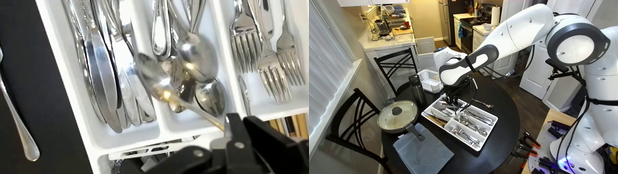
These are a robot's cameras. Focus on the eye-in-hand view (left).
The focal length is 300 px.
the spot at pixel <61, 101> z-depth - 16.2 in.
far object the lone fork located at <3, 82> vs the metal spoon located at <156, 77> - The lone fork.
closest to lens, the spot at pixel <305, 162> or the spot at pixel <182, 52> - The spot at pixel <305, 162>.
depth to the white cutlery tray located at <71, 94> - 14.1 in.
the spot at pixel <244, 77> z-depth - 13.8 in.
